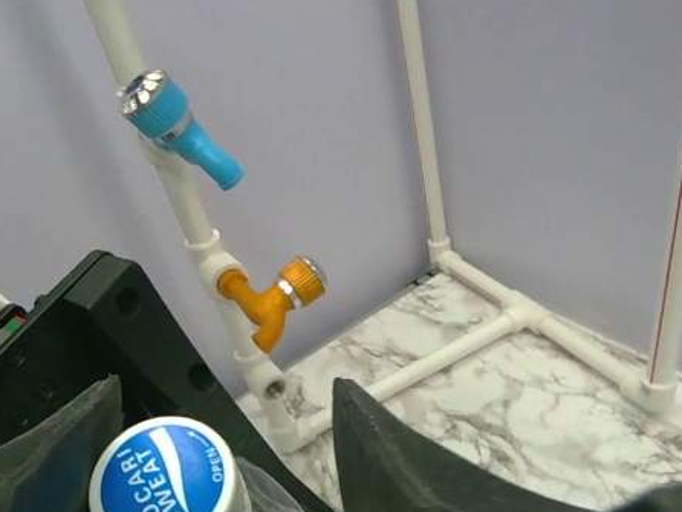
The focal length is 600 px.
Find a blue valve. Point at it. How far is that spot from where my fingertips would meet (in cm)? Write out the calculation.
Where the fingertips would meet: at (228, 394), depth ≈ 14.9 cm
Blue valve: at (153, 101), depth ≈ 36.4 cm
Ahead = object depth − fingertip depth = 36.4 − 14.9 = 21.5 cm
Right of the fingertips ≈ -5.4 cm
Down from the fingertips ≈ -15.0 cm
Total distance = √(ahead² + right² + down²) = √(21.5² + (-5.4)² + (-15.0)²) = 26.8 cm
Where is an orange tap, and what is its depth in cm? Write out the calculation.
Location: (300, 285)
Opposite edges: (245, 313), (315, 263)
Span in the image = √((315 − 245)² + (313 − 263)²) = 86 px
True span ≈ 7.1 cm
Distance from the camera = focal length × true span ÷ span in the image = 600 × 7.1 ÷ 86 = 49.5 cm
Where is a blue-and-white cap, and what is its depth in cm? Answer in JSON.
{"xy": [167, 495], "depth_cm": 11.3}
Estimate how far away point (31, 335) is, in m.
0.163
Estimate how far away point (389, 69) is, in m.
0.778
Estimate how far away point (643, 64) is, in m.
0.532
